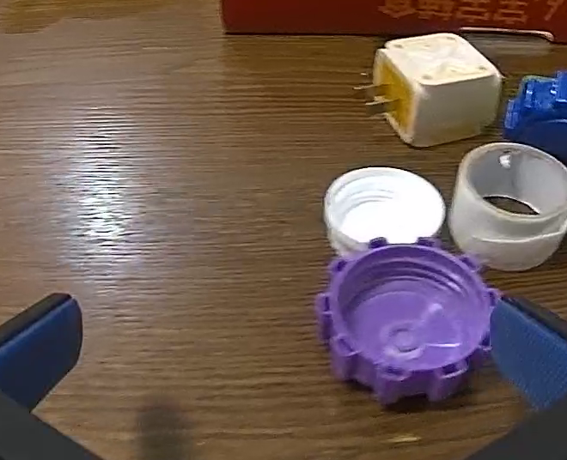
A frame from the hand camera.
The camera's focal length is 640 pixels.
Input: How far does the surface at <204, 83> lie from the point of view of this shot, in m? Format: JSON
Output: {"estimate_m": 0.31}
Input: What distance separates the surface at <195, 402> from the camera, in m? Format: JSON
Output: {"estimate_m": 0.18}
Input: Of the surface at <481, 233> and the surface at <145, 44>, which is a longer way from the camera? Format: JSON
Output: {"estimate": "surface at <145, 44>"}
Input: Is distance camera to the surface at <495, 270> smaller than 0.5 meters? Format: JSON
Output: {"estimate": true}
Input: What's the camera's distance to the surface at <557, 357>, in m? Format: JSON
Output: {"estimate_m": 0.11}
